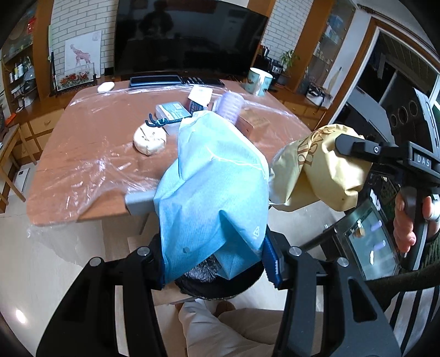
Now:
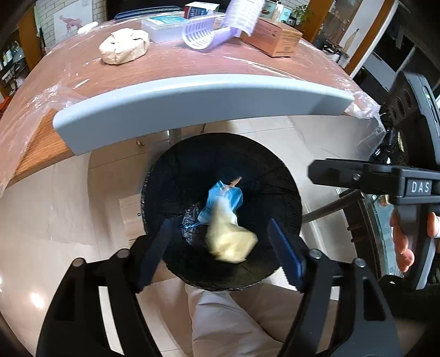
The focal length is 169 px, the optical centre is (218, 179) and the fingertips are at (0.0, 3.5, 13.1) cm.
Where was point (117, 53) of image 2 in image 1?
[148, 149]
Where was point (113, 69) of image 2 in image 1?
[146, 159]
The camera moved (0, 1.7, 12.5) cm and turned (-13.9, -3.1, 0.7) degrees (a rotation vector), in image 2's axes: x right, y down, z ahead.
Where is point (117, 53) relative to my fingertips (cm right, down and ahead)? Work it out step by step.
Match in image 1: (148, 149)
Lens distortion: too large to triangulate
Depth by eye ≈ 10.4 cm
Right of the camera ≈ -9.6 cm
Down from the camera ≈ -12.0 cm
Offset = (right, down, depth) − fingertips = (-9.6, -12.0, 10.4) − (0.0, 3.5, 13.1) = (-9.6, -15.5, -2.7) cm
Between the fingers? no
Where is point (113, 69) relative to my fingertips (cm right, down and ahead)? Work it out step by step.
Match in image 1: (146, 159)
Lens distortion: too large to triangulate
Depth by eye ≈ 11.3 cm
Right of the camera ≈ -10.1 cm
Down from the camera ≈ -10.6 cm
Offset = (right, down, depth) − fingertips = (-10.1, -10.6, 11.3) − (0.0, 3.5, 13.1) = (-10.1, -14.1, -1.8) cm
Between the fingers? no
